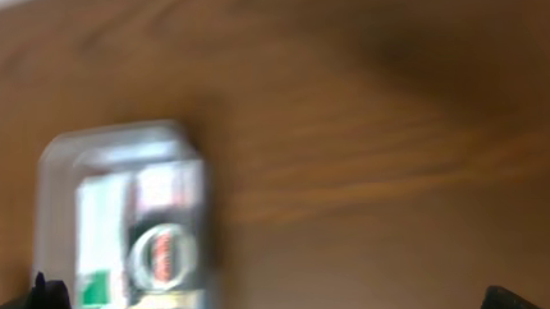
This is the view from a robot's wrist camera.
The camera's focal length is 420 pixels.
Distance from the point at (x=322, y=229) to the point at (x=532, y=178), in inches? 7.8 inches
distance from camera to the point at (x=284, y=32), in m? 0.467 metres
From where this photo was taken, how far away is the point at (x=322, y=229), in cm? 40.6 centimetres
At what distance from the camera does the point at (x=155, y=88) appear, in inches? 19.2 inches
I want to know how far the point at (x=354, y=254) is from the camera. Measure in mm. 394 millimetres
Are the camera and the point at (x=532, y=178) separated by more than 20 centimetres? Yes
